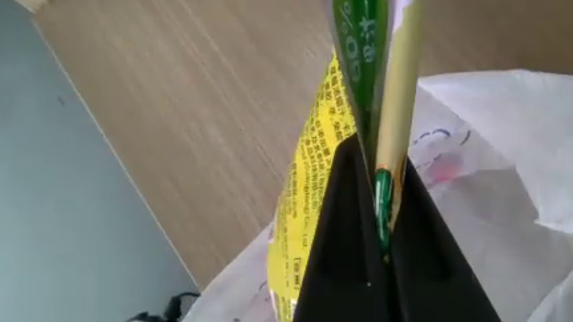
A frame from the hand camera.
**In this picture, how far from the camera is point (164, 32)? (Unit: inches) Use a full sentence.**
In this image, the depth of point (164, 32) is roughly 16.3 in.

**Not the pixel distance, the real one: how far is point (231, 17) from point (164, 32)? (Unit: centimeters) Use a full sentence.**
The direct distance between point (231, 17) and point (164, 32) works out to 6.5 cm.

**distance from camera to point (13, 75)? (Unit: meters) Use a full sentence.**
Looking through the camera, point (13, 75) is about 1.322 m away.

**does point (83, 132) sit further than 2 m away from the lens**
no

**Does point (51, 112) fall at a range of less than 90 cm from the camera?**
no

